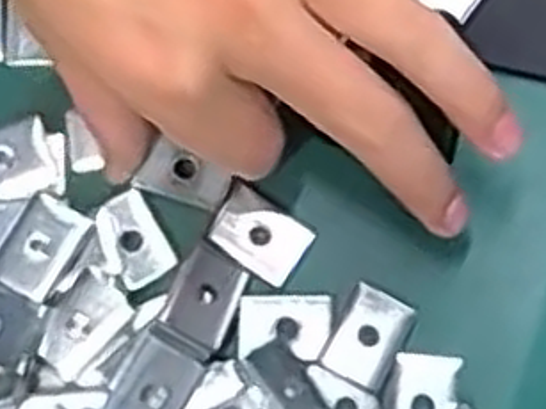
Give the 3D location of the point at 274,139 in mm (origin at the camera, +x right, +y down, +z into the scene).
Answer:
(1, -17, 315)

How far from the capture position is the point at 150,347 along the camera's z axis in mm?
337

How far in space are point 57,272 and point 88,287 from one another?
0.012 metres

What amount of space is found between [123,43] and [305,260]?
0.354 ft

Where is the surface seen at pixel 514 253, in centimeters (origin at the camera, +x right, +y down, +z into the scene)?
(7.4, 1.5, 35.4)

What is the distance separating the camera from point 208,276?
0.357 m

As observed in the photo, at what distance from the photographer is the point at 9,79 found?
368 mm

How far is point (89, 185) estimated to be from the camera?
1.188ft

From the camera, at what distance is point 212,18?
0.273 metres

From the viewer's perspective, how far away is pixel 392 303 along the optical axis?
35.0 cm

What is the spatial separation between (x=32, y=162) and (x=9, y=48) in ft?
0.123

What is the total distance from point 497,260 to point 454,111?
0.078m

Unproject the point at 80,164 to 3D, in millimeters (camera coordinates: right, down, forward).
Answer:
(-58, -12, 364)

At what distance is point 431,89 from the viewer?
0.947 ft

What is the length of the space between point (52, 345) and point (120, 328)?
0.063 feet

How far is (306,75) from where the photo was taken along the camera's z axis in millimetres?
283

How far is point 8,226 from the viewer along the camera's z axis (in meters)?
0.361
